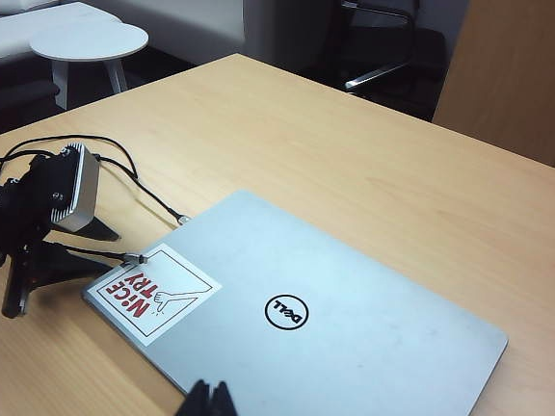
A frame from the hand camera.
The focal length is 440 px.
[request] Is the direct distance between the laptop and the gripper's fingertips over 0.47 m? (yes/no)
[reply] No.
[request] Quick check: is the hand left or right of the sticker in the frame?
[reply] right
